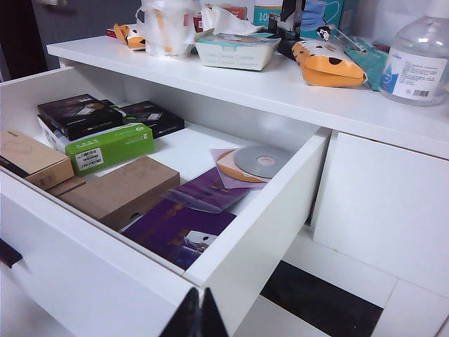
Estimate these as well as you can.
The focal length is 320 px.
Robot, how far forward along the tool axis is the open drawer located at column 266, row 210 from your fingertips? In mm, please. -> 180
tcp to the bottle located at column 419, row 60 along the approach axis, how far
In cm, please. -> 35.3
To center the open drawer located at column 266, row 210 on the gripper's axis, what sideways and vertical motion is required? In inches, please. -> 1.7 right / 4.5 down
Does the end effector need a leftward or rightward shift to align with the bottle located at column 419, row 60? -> right
